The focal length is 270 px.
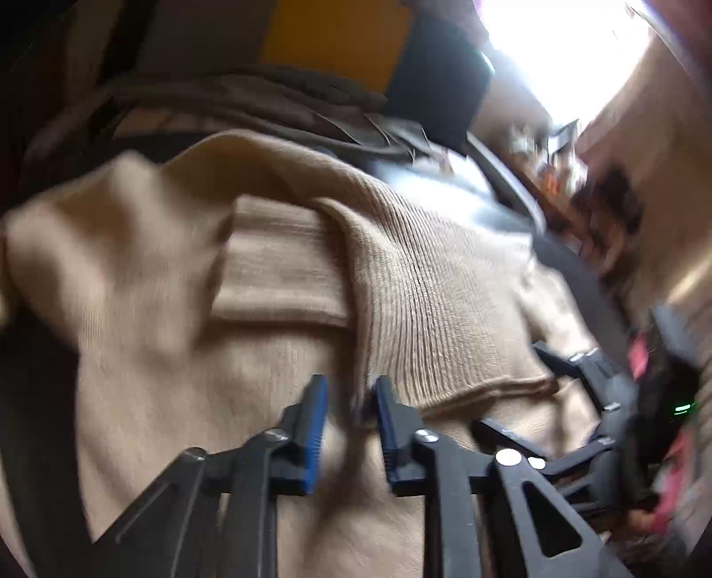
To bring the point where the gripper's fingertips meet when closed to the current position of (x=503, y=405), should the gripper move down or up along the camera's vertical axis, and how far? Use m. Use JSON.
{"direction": "down", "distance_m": 0.042}

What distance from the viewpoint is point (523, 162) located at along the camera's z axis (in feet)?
3.500

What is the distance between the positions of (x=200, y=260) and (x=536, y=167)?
1.552 meters

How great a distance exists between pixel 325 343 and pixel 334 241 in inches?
2.62

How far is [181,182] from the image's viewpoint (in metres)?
0.170

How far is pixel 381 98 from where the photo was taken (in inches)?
26.06

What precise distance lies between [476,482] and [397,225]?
183 mm

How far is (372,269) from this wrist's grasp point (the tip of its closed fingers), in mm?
68

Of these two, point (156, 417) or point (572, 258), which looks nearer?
point (156, 417)

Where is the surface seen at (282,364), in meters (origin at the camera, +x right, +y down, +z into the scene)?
(-0.033, 0.027, 0.130)

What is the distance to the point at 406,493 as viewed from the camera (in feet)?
0.229

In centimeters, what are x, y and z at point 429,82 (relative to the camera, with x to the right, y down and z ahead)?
(26.7, -76.5, 66.8)

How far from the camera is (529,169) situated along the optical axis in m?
1.050

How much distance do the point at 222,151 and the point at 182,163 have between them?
0.115 ft

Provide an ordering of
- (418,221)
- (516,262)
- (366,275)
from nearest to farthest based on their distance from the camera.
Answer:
(366,275) → (418,221) → (516,262)

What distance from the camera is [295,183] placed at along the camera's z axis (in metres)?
0.191

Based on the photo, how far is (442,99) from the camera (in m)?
0.720

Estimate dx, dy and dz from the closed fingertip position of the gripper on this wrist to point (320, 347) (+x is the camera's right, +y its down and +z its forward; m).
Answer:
(-0.015, -0.015, 0.012)

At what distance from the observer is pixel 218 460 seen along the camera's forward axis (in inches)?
2.69

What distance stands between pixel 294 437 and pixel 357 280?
0.328ft

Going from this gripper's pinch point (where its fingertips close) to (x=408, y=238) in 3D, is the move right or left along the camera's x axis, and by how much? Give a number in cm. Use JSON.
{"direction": "right", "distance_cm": 4.5}

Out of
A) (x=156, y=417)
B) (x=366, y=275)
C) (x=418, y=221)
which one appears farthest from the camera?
(x=418, y=221)

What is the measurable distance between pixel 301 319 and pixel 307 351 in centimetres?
1.7

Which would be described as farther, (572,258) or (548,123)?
(548,123)

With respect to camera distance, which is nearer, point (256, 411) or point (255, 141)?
point (256, 411)

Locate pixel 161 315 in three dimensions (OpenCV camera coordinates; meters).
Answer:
(-0.106, 0.004, 0.129)

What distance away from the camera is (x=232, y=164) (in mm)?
180
